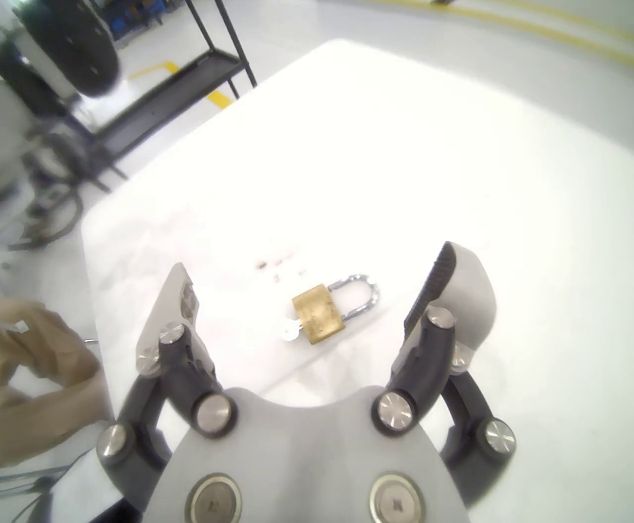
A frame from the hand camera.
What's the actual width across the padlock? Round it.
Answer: 5 cm.
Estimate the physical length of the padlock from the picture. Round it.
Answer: 10 cm.
